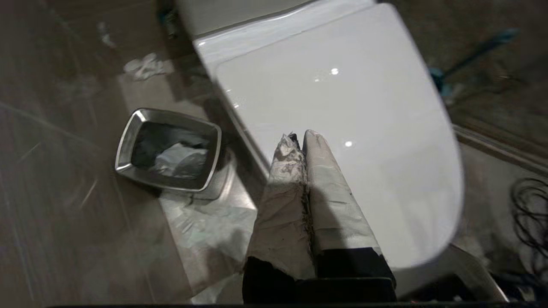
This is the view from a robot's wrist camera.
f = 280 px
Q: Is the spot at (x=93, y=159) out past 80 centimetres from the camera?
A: No
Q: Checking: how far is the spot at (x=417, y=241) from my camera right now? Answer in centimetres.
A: 49.5 centimetres
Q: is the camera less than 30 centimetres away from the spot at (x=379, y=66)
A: No
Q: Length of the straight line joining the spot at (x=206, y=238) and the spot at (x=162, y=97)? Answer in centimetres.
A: 51.9 centimetres
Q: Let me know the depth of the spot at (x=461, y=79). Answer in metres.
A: 0.830 metres
